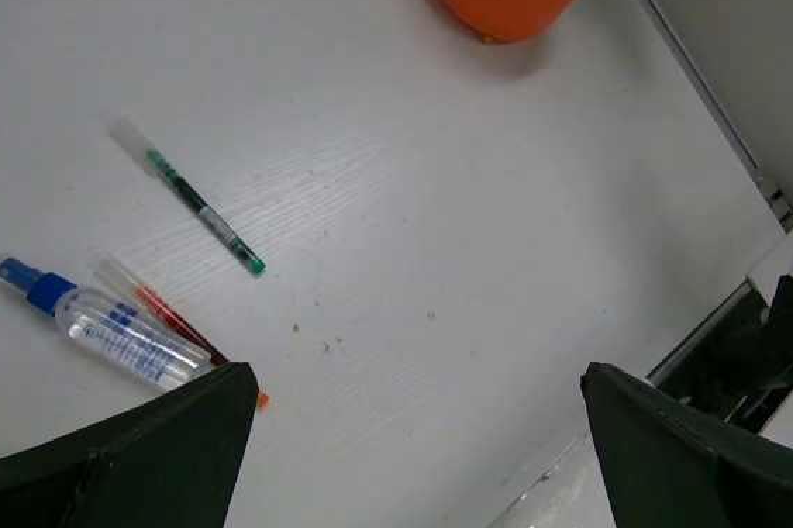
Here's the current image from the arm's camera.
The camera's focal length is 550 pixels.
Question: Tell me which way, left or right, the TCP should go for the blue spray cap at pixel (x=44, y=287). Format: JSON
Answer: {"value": "left"}

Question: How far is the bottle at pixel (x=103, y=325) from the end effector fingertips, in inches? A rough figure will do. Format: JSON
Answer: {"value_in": 11}

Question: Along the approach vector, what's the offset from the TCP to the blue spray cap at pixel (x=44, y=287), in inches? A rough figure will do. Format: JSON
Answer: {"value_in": 5}

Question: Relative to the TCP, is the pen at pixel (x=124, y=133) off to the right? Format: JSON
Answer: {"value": false}

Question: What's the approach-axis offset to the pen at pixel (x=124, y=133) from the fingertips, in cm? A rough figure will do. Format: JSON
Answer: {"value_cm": 26}

